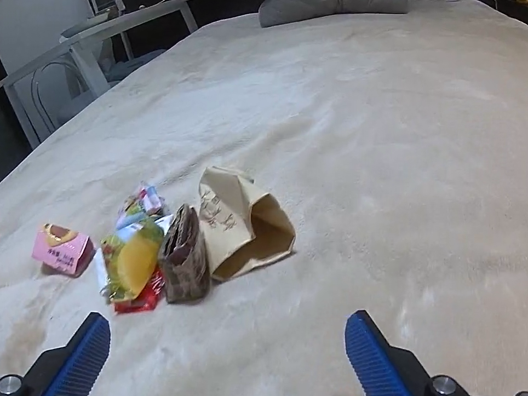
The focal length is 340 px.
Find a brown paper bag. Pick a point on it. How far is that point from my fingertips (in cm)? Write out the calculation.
Where the fingertips would meet: at (227, 321), depth ≈ 12.9 cm
Brown paper bag: at (248, 233), depth ≈ 24.3 cm
Ahead = object depth - fingertip depth = 24.3 - 12.9 = 11.4 cm
Right of the fingertips ≈ 1.6 cm
Down from the fingertips ≈ -3.4 cm
Total distance = sqrt(ahead^2 + right^2 + down^2) = sqrt(11.4^2 + 1.6^2 + (-3.4)^2) = 12.0 cm
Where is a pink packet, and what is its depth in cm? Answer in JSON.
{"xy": [66, 250], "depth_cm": 30.7}
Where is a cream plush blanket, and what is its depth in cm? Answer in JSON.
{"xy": [470, 185], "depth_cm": 23.0}
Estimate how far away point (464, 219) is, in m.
0.21
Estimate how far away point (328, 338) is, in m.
0.18
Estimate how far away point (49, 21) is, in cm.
145.7
